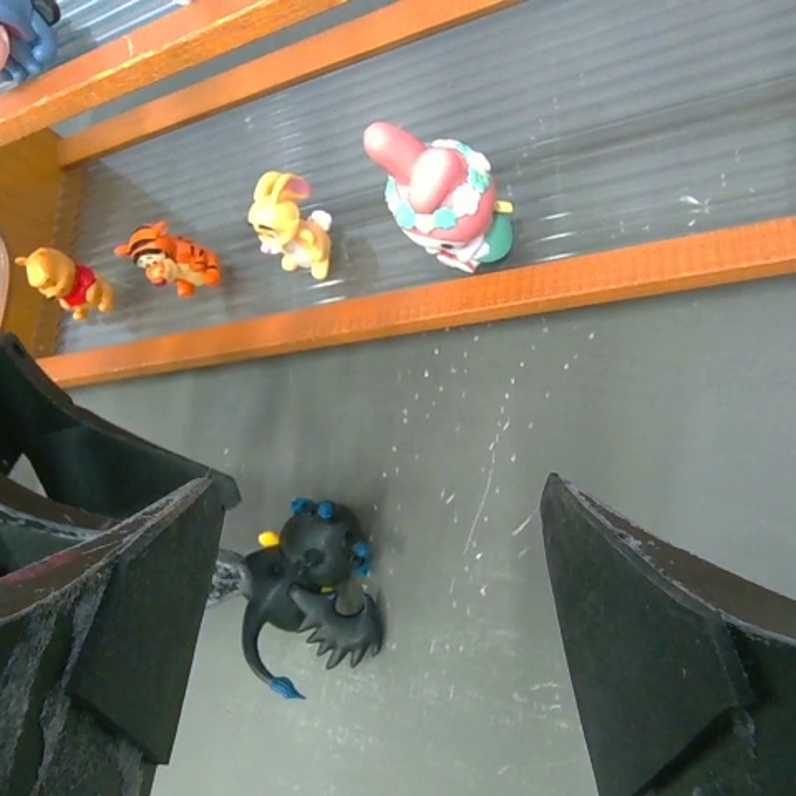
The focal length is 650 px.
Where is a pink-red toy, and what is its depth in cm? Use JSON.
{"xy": [440, 194], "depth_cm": 24.0}
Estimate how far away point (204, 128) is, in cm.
41.8
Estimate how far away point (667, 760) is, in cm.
8.2
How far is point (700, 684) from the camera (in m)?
0.073
